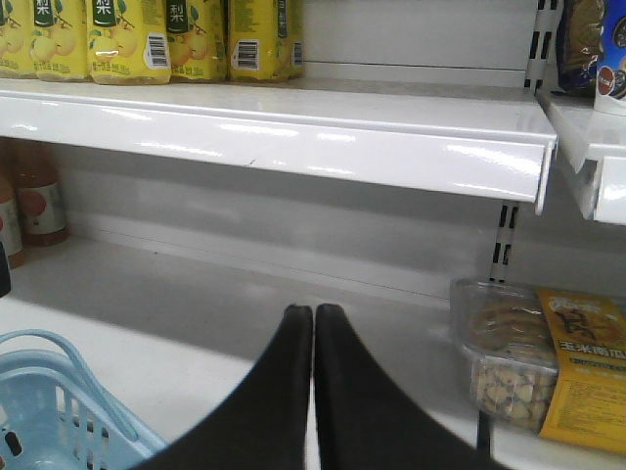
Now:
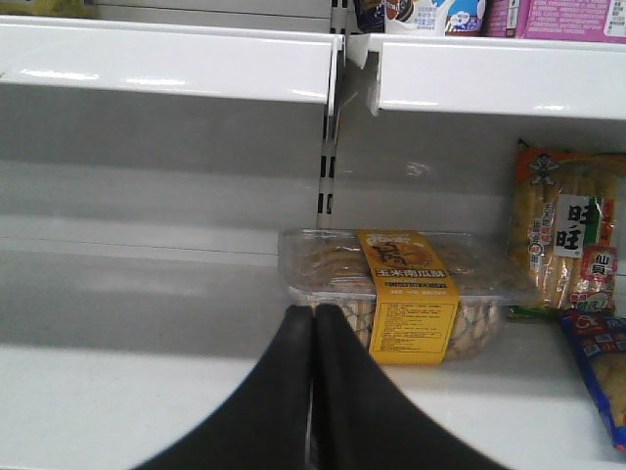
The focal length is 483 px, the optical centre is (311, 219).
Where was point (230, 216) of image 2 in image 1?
[401, 256]
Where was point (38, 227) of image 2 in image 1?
[235, 247]
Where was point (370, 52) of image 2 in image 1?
[587, 160]
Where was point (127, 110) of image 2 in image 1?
hidden
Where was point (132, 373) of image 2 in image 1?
hidden
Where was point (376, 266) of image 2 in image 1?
[559, 337]
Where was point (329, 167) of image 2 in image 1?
[509, 218]
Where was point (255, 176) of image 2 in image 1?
[430, 220]
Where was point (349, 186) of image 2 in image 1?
[532, 239]
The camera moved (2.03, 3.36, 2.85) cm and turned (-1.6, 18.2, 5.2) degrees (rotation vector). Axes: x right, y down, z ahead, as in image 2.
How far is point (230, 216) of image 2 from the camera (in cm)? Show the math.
Match in image 1: (401, 256)
Lens distortion: small
With the camera's turn undone = (401, 256) rotated by (1.6, -18.2, -5.2) degrees = (249, 241)
Parallax in y = 241 - 216 = 25 px
Pixels from centre = 241 - 219 = 22 px
Depth = (focal length * move down - pixels from centre * move ahead) / parallax = (483 * 3.36 - 22 * 2.85) / 25 = (1622.88 - 62.7) / 25 = 1560.18 / 25 = 62.4 cm
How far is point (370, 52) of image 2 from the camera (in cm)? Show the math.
Match in image 1: (587, 160)
Lens distortion: small
With the camera's turn undone = (587, 160) rotated by (1.6, -18.2, -5.2) degrees = (404, 138)
Parallax in y = 138 - 52 = 86 px
Pixels from centre = 138 - 219 = -81 px
Depth = (focal length * move down - pixels from centre * move ahead) / parallax = (483 * 3.36 - (-81) * 2.85) / 86 = (1622.88 - (-230.85)) / 86 = 1853.73 / 86 = 21.6 cm
